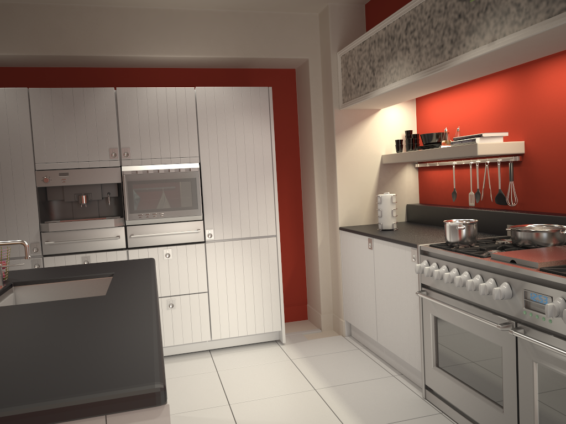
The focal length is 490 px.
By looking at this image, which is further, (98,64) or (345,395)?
(98,64)

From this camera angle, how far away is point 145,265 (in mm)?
2802

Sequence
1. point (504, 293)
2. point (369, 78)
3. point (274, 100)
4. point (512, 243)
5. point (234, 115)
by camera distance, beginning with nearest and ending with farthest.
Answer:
point (504, 293)
point (512, 243)
point (369, 78)
point (234, 115)
point (274, 100)

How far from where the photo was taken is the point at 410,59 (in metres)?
3.22

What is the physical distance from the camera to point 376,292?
3.82 metres

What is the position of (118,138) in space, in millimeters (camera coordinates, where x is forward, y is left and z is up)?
(3934, 1320, 565)

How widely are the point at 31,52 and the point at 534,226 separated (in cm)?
394

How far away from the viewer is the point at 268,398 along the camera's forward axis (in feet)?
10.9

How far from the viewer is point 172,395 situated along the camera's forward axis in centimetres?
346

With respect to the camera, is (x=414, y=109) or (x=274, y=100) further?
(x=274, y=100)

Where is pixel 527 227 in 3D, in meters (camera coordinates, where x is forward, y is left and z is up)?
(2.97, -1.48, -0.11)

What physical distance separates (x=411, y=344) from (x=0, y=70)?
4090mm

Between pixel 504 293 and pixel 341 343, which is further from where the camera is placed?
pixel 341 343

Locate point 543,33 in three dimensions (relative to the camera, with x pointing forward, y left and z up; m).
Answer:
(2.18, -1.16, 0.78)

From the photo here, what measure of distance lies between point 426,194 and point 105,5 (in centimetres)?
325

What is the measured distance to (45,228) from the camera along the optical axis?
3.75m

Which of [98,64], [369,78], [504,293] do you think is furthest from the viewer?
[98,64]

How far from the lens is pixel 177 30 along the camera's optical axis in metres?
4.26

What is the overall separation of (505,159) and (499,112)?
1.17 feet

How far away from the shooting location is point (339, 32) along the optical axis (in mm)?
4372

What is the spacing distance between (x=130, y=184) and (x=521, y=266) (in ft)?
9.43

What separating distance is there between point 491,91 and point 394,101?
0.75 metres

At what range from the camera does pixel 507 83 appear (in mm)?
3437
